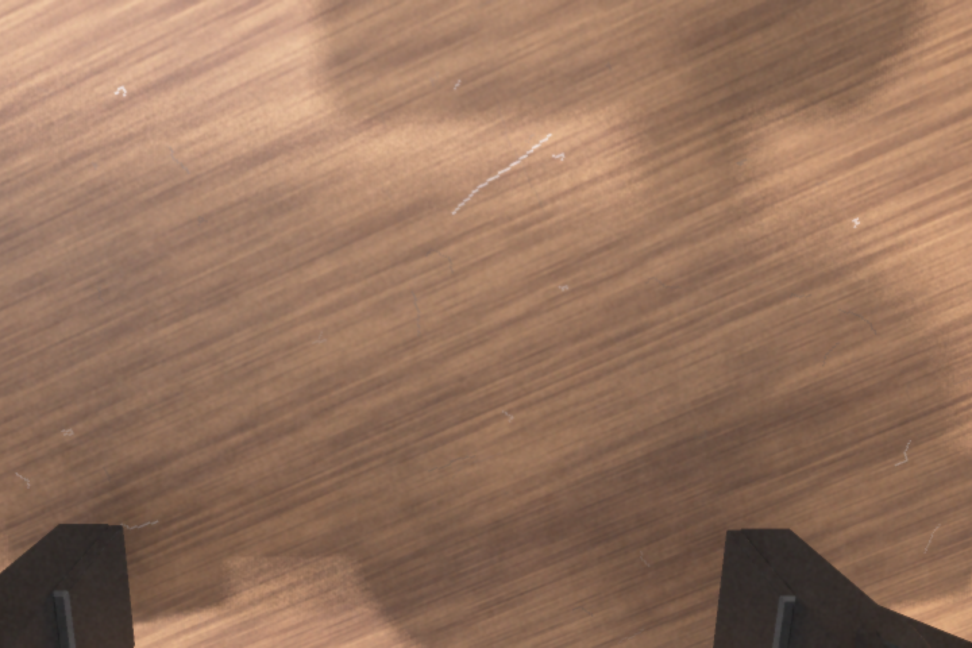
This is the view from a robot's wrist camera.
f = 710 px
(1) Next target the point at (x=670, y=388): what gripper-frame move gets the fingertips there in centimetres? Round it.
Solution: Right 4cm, up 3cm and forward 1cm.
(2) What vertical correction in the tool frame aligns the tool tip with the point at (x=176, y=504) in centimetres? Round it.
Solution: Up 1cm.
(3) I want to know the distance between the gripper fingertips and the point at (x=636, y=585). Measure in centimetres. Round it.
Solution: 4cm.
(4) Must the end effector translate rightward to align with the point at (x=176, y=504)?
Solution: No.
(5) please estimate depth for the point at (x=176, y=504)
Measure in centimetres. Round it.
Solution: 12cm.
